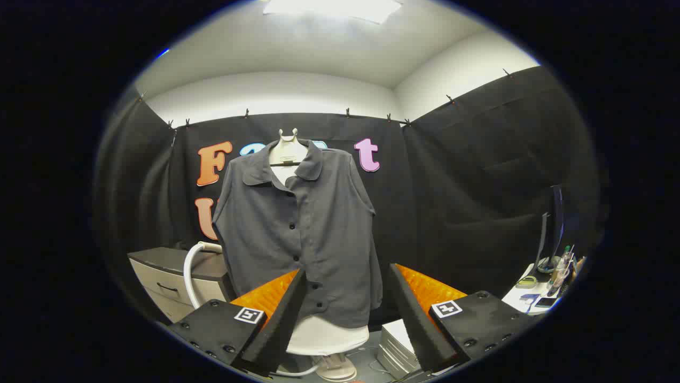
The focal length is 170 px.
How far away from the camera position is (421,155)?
1.397 meters

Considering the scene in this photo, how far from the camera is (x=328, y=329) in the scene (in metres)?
0.380

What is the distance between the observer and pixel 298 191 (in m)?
0.479

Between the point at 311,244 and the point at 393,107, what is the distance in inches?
99.62

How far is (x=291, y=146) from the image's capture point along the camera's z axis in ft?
1.803

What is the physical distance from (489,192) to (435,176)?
0.489 m

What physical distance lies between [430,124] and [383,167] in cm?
64.5

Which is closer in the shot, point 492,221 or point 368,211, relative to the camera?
point 368,211

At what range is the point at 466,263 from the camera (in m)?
0.893

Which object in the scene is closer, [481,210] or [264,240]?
[264,240]

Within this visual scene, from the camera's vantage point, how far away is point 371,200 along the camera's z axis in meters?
1.304

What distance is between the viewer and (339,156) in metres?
0.570

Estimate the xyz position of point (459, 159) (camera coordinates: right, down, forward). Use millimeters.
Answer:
(877, -280, 1055)

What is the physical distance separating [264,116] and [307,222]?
121.9 cm

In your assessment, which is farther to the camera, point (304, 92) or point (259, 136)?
point (304, 92)

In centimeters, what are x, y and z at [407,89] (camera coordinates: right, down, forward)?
(100.9, -179.0, 208.3)

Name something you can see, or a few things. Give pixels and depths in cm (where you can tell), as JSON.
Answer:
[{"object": "white mannequin torso", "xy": [323, 336]}, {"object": "low drawer cabinet", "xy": [169, 277]}, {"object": "white bench", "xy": [516, 296]}, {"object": "dark grey shirt", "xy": [303, 229], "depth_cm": 45.3}]

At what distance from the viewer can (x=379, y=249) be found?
4.059 feet
